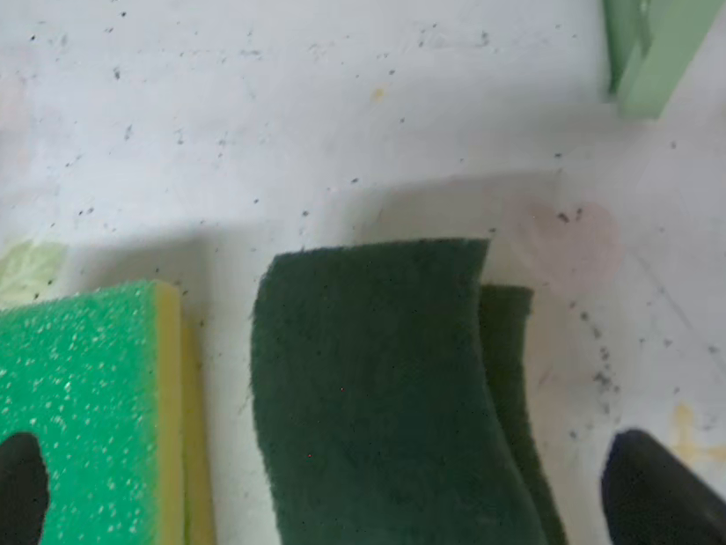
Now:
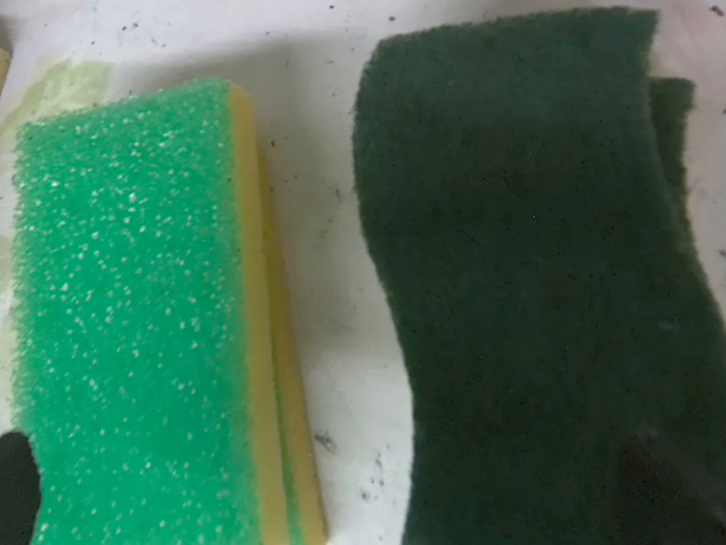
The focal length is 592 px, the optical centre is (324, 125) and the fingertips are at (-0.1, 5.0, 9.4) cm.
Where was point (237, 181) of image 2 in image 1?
[157, 373]
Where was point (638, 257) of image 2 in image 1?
[462, 457]
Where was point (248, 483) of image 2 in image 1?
out of view
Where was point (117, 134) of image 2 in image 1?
[59, 328]
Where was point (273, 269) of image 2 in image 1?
[192, 446]
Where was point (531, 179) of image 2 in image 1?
[382, 386]
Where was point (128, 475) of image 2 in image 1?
out of view
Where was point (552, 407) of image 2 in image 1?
out of view
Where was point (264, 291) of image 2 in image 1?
[179, 472]
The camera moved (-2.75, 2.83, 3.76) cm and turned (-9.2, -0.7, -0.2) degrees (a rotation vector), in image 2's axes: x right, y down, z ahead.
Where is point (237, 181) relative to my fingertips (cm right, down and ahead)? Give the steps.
Match in image 1: (157, 373)
Lens distortion: small, but non-square pixels can throw off triangulation
Estimated depth ≈ 16.4 cm
Right of the camera = (x - centre x) * depth / focal length = (237 - 324) * 16.4 / 592 = -2.4 cm
Down from the camera = (y - centre y) * depth / focal length = (181 - 125) * 16.4 / 592 = 1.6 cm
From the fingertips = (right, down, depth) - fingertips = (-2.4, 1.6, 16.4) - (-0.1, 5.0, 9.4) = (-2.3, -3.4, 7.0) cm
Would closing now pinch that exact spot? no
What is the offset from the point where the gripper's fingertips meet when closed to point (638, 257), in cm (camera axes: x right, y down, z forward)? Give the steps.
Match in image 1: (462, 457)
Lens distortion: small
With the camera's turn undone = (462, 457) rotated by (9.2, 0.7, 0.2) degrees = (459, 343)
Disparity in x = 459 - 638 = -179 px
Pixels from centre = 459 - 324 = 135 px
Depth = (focal length * move right - pixels from centre * move ahead) / disparity = (592 * (-2.75) - 135 * 3.76) / (-179) = (-1628 - 507.6) / (-179) = -2135.6 / (-179) = 11.9 cm
Right of the camera ≈ 6.3 cm
Down from the camera ≈ 2.5 cm
From the fingertips = (right, down, depth) - fingertips = (6.3, 2.5, 11.9) - (-0.1, 5.0, 9.4) = (6.4, -2.5, 2.5) cm
Would closing now pinch that exact spot? no
